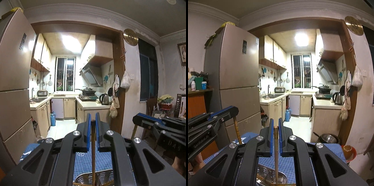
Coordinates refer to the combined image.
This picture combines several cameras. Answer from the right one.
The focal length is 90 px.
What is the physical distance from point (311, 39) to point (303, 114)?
2339 mm

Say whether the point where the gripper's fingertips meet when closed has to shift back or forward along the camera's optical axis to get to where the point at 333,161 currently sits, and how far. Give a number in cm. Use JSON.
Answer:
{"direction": "back", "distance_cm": 8.5}

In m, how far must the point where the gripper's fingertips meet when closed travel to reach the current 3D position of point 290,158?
0.430

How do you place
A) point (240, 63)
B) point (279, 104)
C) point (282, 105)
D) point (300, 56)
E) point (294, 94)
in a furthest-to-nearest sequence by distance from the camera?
point (300, 56), point (294, 94), point (282, 105), point (279, 104), point (240, 63)

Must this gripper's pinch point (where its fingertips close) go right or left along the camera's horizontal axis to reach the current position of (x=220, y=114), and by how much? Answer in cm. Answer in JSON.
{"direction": "left", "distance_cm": 9.1}

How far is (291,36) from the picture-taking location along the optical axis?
1938 mm

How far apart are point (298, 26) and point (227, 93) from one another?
1405mm

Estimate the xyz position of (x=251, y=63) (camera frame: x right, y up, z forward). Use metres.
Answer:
(-0.348, 0.358, 0.987)

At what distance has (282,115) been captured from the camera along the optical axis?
7.573 ft

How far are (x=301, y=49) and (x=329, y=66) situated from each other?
1.498 m

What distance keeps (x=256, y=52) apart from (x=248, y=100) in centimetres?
62.8

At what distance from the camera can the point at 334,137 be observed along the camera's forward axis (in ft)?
3.734

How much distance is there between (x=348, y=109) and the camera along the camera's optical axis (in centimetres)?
94.2

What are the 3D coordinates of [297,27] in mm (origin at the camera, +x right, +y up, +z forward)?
(284, 1092, 1146)

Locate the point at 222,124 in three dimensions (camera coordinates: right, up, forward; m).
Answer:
(-0.585, -0.315, 0.698)

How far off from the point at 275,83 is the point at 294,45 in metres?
1.529

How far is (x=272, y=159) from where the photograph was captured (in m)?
0.397

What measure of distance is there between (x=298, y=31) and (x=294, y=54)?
1553 millimetres

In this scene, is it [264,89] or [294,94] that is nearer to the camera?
[264,89]

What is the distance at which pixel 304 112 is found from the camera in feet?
9.233

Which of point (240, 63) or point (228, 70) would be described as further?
point (240, 63)

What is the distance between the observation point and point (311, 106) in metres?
2.424

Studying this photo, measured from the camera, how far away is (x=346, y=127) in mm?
989

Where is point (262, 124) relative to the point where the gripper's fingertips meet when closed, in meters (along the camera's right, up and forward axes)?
(-0.341, -0.566, 1.489)

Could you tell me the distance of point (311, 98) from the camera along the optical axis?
266.3 cm

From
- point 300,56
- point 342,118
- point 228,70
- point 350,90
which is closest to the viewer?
point 228,70
